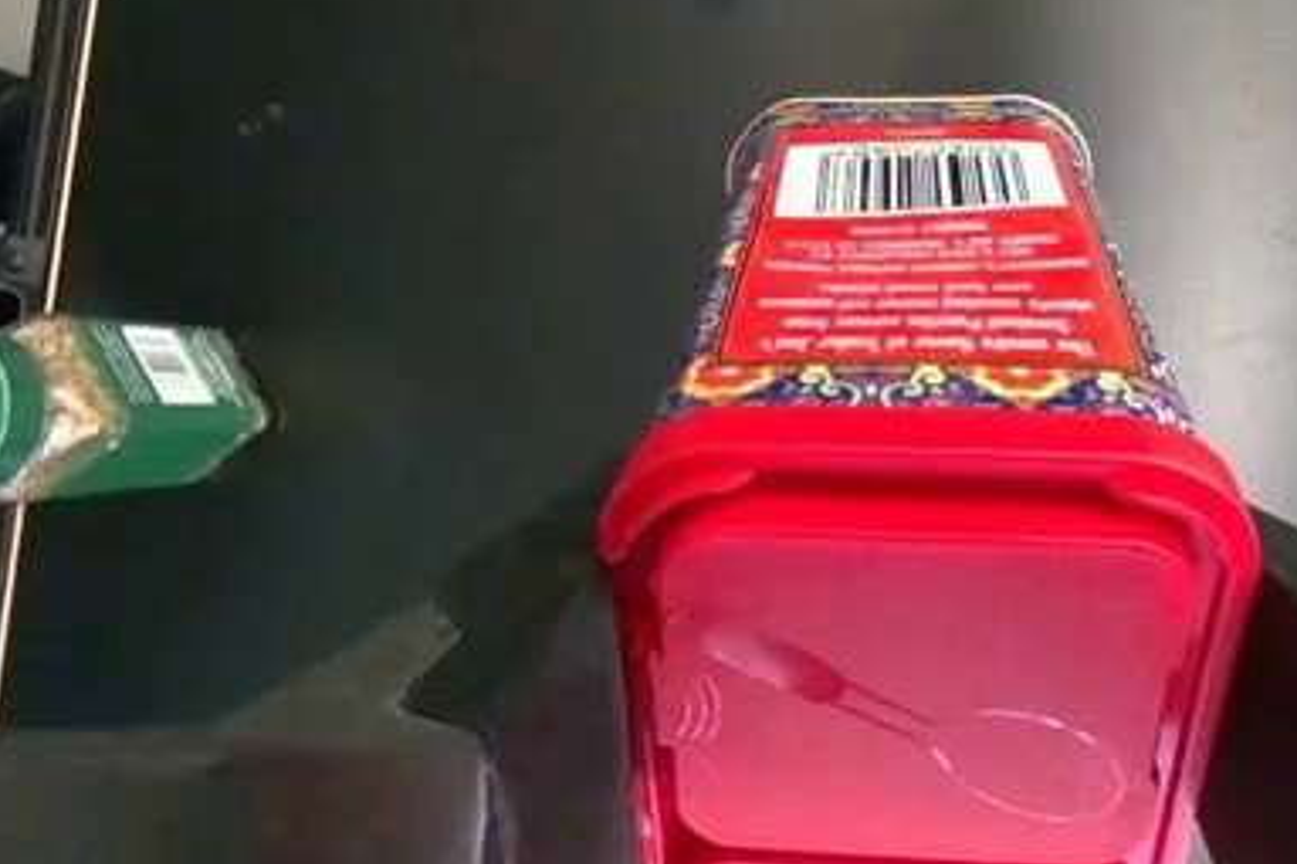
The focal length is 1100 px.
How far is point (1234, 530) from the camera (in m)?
0.075
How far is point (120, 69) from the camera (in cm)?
41.1
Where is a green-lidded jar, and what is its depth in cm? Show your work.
Position in the image: (66, 408)
Opposite edges: (56, 315), (72, 497)
Size in pixels = sqrt((72 - 56)^2 + (497 - 315)^2) = 183 px
Physical size ≈ 5.3 cm
Distance = focal length * physical size / size in pixels = 1100 * 5.3 / 183 = 31.9 cm
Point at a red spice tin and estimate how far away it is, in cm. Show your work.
Position in the image: (929, 537)
Opposite edges: (607, 509), (1244, 509)
Size in pixels = 1244 - 607 = 637 px
Physical size ≈ 4.4 cm
Distance = focal length * physical size / size in pixels = 1100 * 4.4 / 637 = 7.6 cm
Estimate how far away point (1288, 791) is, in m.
0.076
